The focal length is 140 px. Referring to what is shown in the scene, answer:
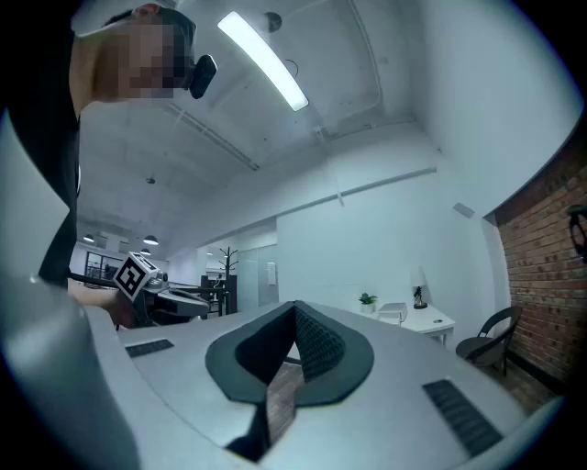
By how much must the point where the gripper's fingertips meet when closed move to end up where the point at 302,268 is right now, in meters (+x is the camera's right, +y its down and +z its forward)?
(0.102, 0.391, 1.625)

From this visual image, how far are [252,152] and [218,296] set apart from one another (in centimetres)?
277.6

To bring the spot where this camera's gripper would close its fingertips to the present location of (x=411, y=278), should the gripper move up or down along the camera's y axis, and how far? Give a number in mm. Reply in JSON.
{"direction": "down", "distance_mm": 352}

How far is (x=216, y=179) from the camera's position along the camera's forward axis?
316.7 cm

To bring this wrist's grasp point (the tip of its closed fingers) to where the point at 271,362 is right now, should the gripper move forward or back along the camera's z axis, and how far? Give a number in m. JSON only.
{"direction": "back", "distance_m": 0.037}

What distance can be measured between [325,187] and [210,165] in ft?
8.813

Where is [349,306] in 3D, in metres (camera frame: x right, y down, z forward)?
(0.586, 0.770, 1.317)

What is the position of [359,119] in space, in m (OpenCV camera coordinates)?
(1.010, -1.794, 1.692)

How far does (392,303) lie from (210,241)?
3.844m

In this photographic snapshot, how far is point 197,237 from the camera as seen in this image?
360.9 cm

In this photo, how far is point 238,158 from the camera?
2.434 m

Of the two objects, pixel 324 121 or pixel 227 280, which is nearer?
pixel 324 121

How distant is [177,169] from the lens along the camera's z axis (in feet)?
8.466

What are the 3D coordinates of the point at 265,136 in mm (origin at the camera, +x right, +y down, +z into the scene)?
(-518, -1727, 2125)

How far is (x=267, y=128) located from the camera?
6.524 ft

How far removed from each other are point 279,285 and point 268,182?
1816 mm

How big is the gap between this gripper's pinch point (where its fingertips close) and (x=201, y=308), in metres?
0.216

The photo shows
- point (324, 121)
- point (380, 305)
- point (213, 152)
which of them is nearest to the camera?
point (380, 305)

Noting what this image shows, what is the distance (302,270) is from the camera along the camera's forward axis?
67.96 inches

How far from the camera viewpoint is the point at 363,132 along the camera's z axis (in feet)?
5.417

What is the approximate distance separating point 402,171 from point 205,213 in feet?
14.860

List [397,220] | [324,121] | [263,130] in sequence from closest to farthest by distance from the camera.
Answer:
[397,220]
[324,121]
[263,130]

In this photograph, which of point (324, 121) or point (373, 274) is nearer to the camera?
point (373, 274)

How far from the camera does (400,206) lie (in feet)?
4.208

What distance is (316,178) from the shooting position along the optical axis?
190.2 centimetres

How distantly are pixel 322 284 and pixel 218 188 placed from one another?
12.038 feet

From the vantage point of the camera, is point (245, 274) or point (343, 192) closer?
point (343, 192)
